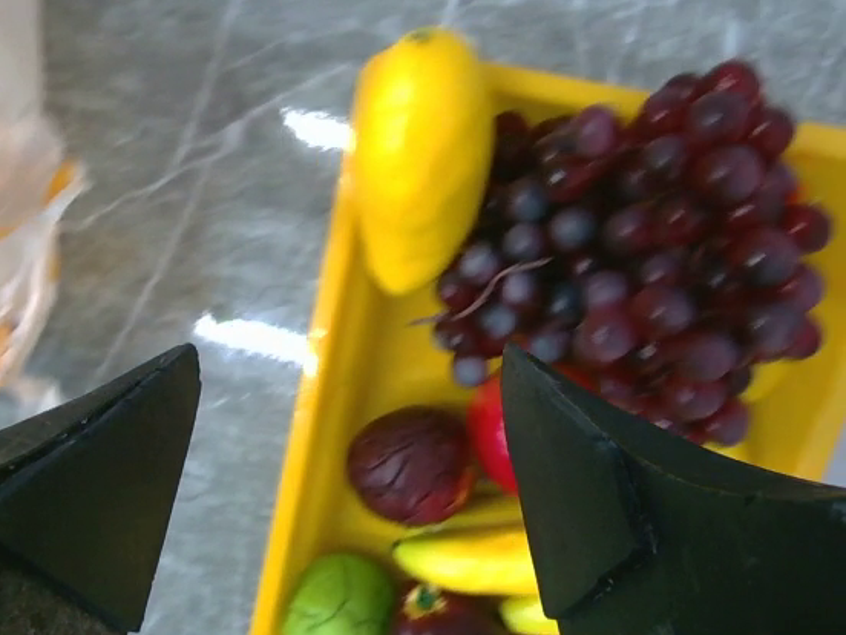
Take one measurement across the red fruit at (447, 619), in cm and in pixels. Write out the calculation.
Physical size ≈ 5.3 cm
Opposite edges: (394, 619), (494, 619)
Size in pixels = 494 − 394 = 100 px
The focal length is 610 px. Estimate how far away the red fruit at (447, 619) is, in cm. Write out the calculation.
Depth = focal length × physical size ÷ size in pixels = 610 × 5.3 ÷ 100 = 32.3 cm
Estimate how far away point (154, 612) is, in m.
0.437
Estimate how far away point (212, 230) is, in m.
0.378
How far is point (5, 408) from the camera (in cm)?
43.6
